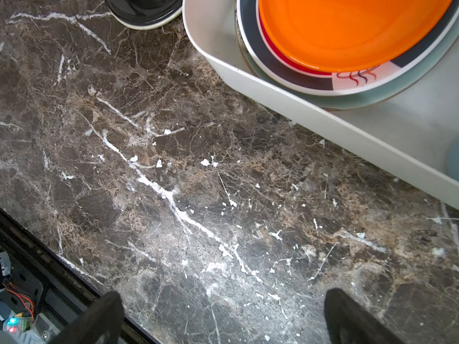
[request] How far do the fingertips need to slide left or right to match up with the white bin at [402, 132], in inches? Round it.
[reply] Right: 7 in
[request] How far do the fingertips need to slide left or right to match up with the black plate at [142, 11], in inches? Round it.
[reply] Left: 4 in
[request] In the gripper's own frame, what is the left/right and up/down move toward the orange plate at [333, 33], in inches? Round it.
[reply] Right: 4 in and up: 4 in
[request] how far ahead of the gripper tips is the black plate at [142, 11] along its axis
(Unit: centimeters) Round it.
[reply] 27 cm
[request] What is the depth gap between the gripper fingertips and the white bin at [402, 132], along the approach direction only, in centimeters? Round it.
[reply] 13 cm
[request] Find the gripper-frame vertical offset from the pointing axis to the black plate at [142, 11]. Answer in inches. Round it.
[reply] Up: 6 in
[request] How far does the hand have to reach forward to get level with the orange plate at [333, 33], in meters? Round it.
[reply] 0.15 m
